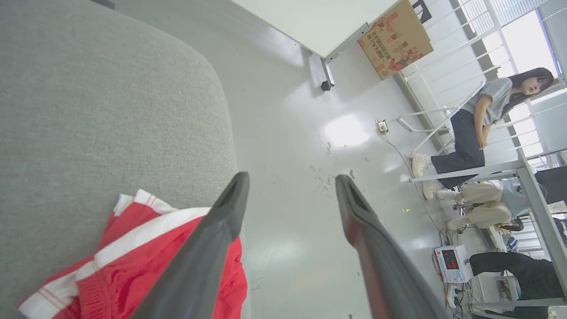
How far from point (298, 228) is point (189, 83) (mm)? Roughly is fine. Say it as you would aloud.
Seven hundred forty millimetres.

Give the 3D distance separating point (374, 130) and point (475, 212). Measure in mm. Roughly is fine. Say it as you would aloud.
One thousand five hundred sixty-one millimetres.

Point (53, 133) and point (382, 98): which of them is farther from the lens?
Point (382, 98).

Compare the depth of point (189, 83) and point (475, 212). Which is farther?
Point (475, 212).

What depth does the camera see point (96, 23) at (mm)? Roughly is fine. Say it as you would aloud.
Two hundred fifty-six millimetres.

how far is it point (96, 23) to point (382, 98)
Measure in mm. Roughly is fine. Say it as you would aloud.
Two thousand four hundred ninety-seven millimetres.

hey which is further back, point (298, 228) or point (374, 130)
Point (374, 130).

